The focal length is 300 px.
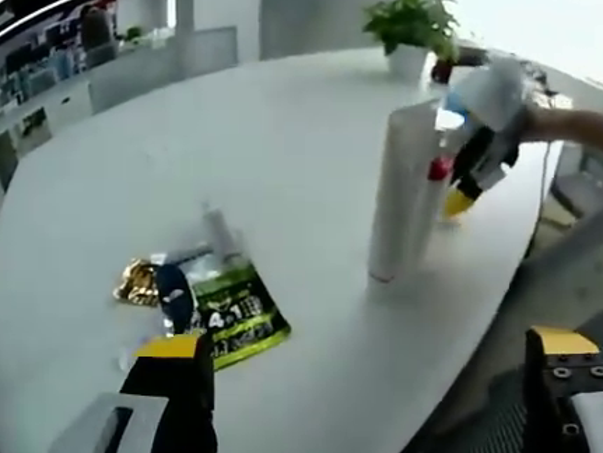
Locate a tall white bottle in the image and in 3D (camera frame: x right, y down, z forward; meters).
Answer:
(393,193), at (0.060, -0.022, 0.187)

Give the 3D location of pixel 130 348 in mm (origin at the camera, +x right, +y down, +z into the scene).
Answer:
(-175, 120, 241)

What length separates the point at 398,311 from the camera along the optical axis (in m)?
0.263

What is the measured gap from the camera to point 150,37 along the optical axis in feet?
11.660

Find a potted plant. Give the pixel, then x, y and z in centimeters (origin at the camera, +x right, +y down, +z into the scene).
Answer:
(412,21), at (32.5, -66.0, 73.5)

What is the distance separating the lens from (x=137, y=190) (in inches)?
17.18

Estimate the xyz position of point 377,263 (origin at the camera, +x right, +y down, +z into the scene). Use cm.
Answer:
(6.3, 3.2, 24.2)

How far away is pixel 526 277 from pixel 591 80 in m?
2.062

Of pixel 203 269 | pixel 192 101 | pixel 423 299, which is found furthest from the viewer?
pixel 192 101

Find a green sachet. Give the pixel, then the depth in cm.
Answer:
[232,312], 27.2 cm

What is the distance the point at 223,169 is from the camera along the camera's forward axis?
463 millimetres

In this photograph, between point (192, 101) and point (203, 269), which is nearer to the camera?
point (203, 269)

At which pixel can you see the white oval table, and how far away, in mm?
(232,144), 528 mm

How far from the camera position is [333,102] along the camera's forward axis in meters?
0.683

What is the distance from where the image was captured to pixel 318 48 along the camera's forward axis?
2.593 m

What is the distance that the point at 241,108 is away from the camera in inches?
26.63

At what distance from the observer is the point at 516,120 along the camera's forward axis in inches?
9.00

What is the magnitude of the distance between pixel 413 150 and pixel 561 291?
230 mm

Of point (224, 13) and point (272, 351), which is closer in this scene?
point (272, 351)

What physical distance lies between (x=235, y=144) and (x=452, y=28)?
82.2cm

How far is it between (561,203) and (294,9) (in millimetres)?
2939
